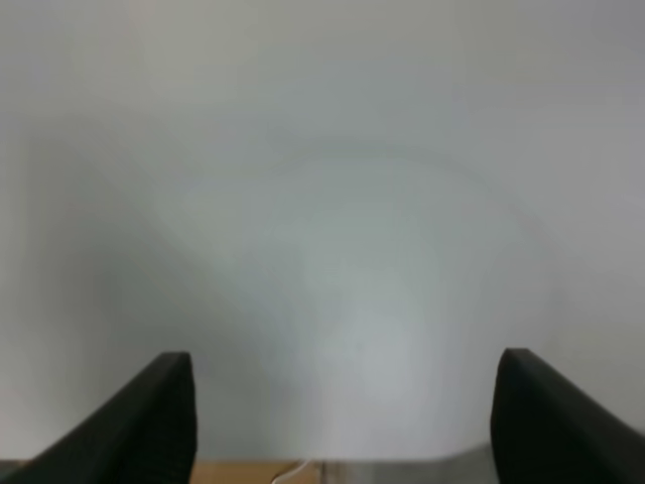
Seen from the camera, the spot at (98,251) lies at a depth of 0.213 metres.
The scene depth at the spot at (330,109) is 0.200 metres.
The z-distance from the camera to the spot at (178,28) is 0.189 metres.
A straight line from the spot at (98,251) to the spot at (330,109) would be 0.094 metres long.
Going straight from the spot at (304,172) to the spot at (178,28) covers 0.059 metres.
The direct distance between the spot at (47,130) and the spot at (173,208) works out to 0.046 metres.
Measured from the camera, the spot at (173,208) is 0.209 metres away.
The distance between the lens and the spot at (416,206) is 0.212 metres.
